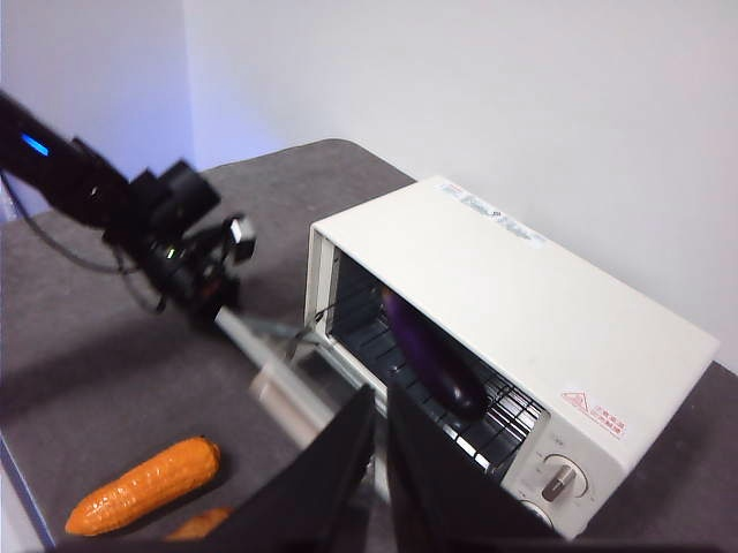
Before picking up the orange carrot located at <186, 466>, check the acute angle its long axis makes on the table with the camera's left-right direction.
~37°

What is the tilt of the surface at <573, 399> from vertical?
~89°

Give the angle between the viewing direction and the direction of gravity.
~50°

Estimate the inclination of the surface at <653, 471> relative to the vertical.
~90°

